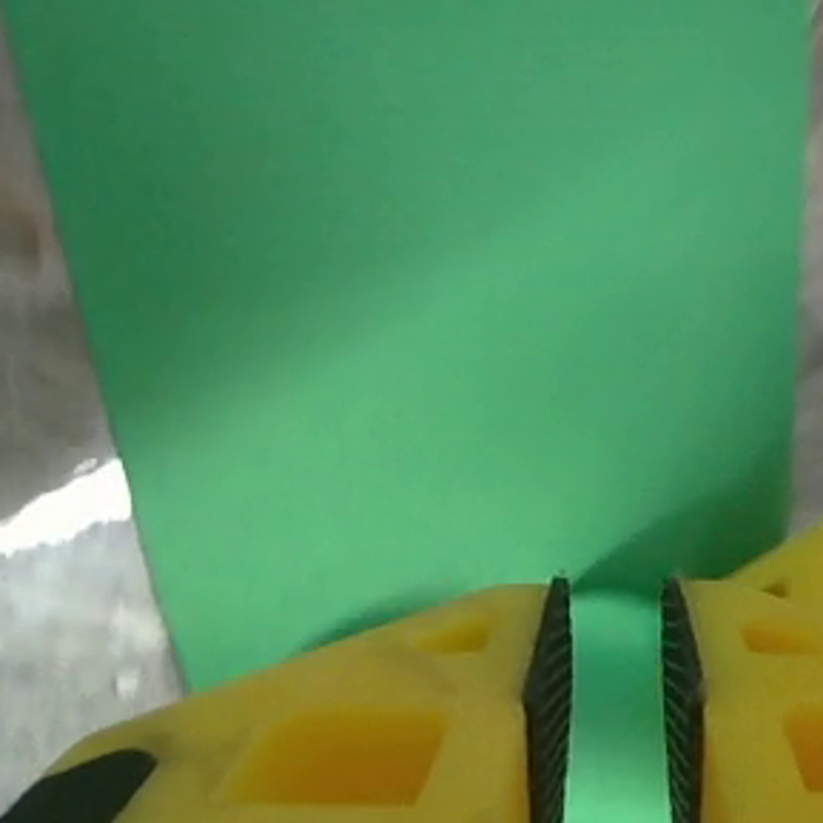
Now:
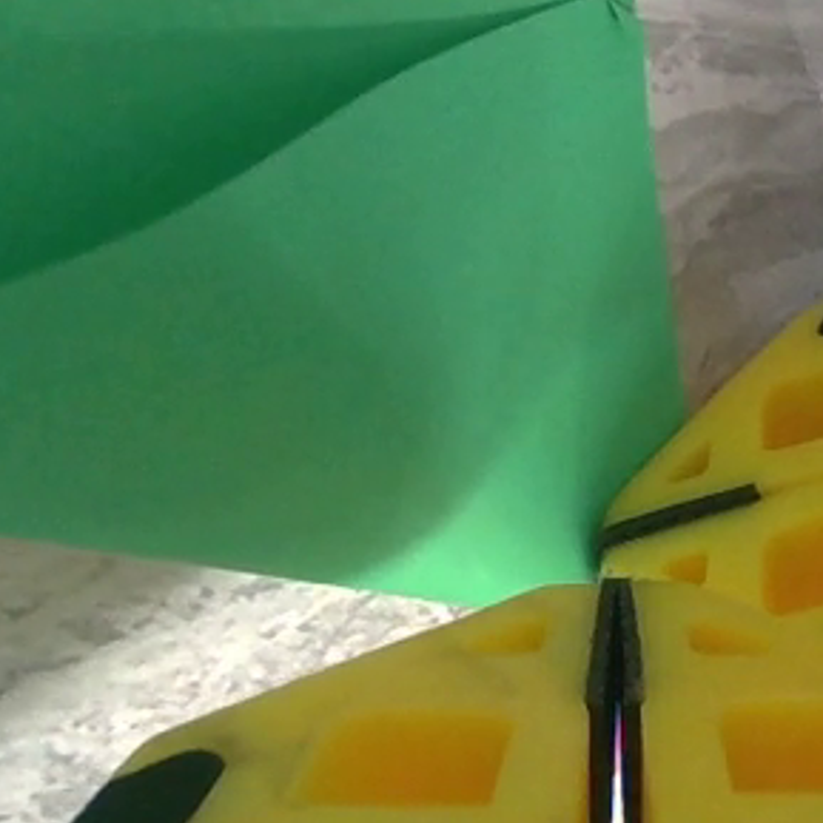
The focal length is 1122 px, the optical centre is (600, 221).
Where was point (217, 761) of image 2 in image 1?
on the gripper
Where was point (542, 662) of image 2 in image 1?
on the gripper
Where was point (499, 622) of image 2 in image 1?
on the gripper
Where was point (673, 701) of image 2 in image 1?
on the gripper
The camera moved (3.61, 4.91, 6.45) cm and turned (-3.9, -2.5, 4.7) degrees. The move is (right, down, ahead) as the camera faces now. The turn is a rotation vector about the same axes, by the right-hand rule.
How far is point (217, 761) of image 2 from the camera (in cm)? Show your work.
Match in image 1: it moves with the camera, so can't triangulate
Depth by eye: about 6.1 cm
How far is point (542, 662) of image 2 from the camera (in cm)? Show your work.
Match in image 1: it moves with the camera, so can't triangulate
Depth by eye: about 7.3 cm
